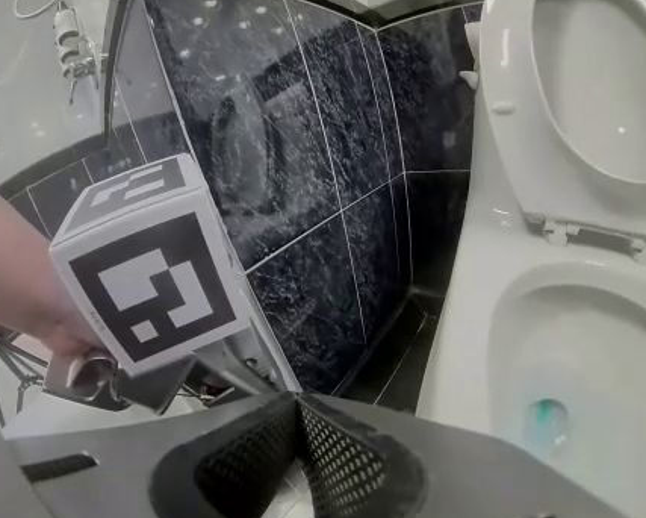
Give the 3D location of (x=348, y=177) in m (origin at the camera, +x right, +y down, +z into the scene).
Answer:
(0.052, -0.158, 0.437)

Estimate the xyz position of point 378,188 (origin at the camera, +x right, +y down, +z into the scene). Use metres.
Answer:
(0.135, -0.168, 0.534)

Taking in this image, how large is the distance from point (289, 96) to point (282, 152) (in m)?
0.092

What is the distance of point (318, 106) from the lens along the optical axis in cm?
34.9

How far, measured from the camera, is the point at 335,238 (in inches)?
16.93

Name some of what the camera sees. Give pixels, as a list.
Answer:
- bowl (613, 385)

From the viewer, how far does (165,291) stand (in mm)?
74

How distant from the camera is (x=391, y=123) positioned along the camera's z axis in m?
0.547

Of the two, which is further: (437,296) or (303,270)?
(437,296)

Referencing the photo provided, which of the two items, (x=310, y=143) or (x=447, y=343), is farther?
(x=310, y=143)

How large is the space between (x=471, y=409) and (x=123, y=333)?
0.644 feet

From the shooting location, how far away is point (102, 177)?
0.505 ft

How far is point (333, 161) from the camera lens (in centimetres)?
39.6

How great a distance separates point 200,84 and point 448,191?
621mm

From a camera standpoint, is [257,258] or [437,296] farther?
[437,296]

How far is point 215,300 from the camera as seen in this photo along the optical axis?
0.086m

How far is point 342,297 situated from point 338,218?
16.5cm

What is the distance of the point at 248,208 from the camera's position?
0.282m
